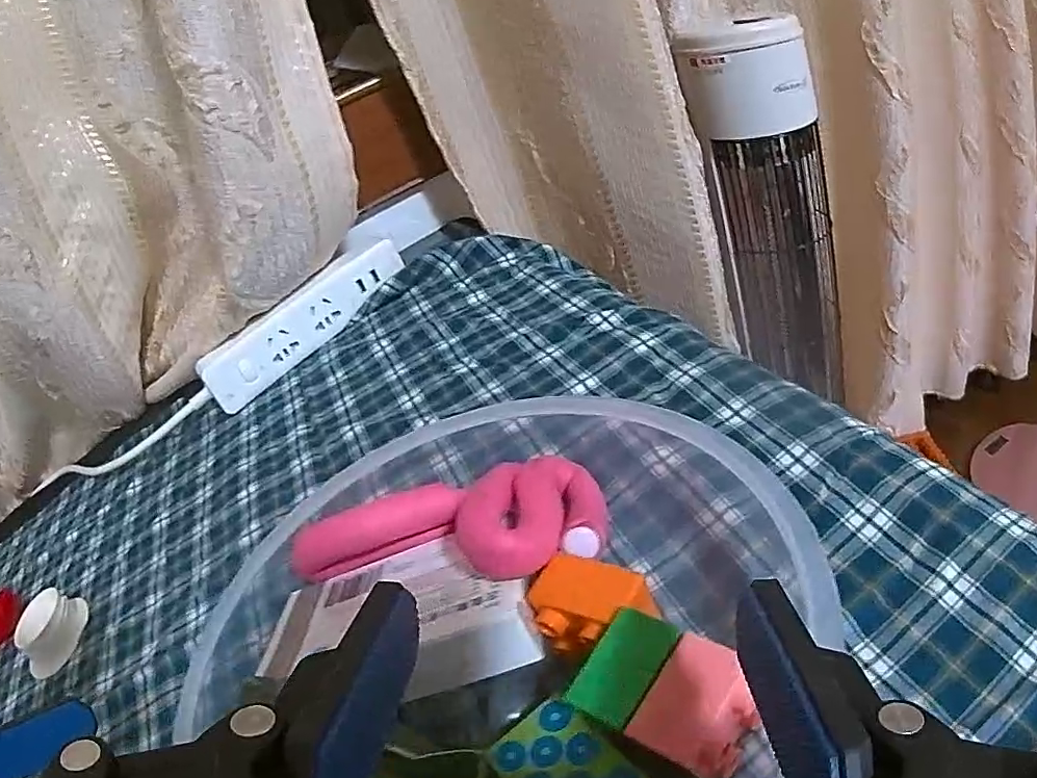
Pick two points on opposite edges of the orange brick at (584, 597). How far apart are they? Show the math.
Real span ≈ 3.3 cm
Endpoints: (534, 623), (636, 572)
Apparent span = √((636 − 534)² + (623 − 572)²) = 114 px
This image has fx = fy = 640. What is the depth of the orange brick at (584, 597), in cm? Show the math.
Depth = focal length × real span / apparent span = 640 × 3.3 / 114 = 18.5 cm
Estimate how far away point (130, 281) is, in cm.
41.9
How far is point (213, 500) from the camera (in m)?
0.351
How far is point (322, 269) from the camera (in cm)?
47.5
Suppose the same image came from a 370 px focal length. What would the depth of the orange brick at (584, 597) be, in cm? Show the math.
Depth = focal length × real span / apparent span = 370 × 3.3 / 114 = 10.7 cm
